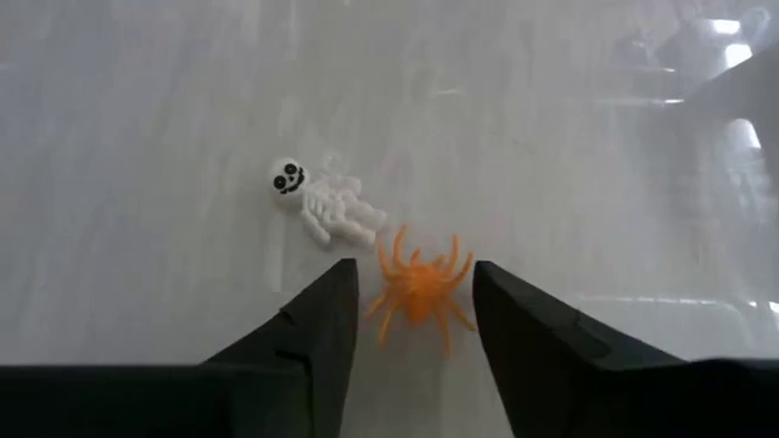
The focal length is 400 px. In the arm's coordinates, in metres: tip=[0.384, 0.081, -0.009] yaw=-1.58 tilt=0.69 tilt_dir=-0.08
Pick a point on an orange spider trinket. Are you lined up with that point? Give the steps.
Orange spider trinket: pixel (419, 293)
Where the gripper would land, going straight down: (424, 284)
Gap right in the picture ≈ -0.002 m
Gap up in the picture ≈ -0.002 m
Picture right, in the arm's axes = (cos(yaw), sin(yaw)) = (cos(-1.58), sin(-1.58)) = (-0.009, -1.000)
Picture up, in the arm's axes = (-sin(yaw), cos(yaw)) = (1.000, -0.009)
Move = gap right · picture right + gap up · picture up = -0.002 · (-0.009, -1.000) + (-0.002) · (1.000, -0.009) = (-0.002, 0.002) m
Goal = tip + move = (0.384, 0.081) + (-0.002, 0.002) = (0.382, 0.083) m
Distance to move = √((-0.002)² + 0.002²) = 0.003 m
Lined up (within 0.02 m)? 0.003 < 0.02, so yes
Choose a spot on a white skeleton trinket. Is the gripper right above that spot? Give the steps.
White skeleton trinket: pixel (325, 203)
Where the gripper would land, going straight down: (424, 284)
Gap right in the picture ≈ -0.028 m
Gap up in the picture ≈ 0.022 m
Picture right, in the arm's axes = (cos(yaw), sin(yaw)) = (cos(-1.58), sin(-1.58)) = (-0.009, -1.000)
Picture up, in the arm's axes = (-sin(yaw), cos(yaw)) = (1.000, -0.009)
Move = gap right · picture right + gap up · picture up = -0.028 · (-0.009, -1.000) + 0.022 · (1.000, -0.009) = (0.022, 0.028) m
Goal = tip + move = (0.384, 0.081) + (0.022, 0.028) = (0.406, 0.109) m
Distance to move = √(0.022² + 0.028²) = 0.036 m
Lined up (within 0.02 m)? 0.036 ≥ 0.02, so no
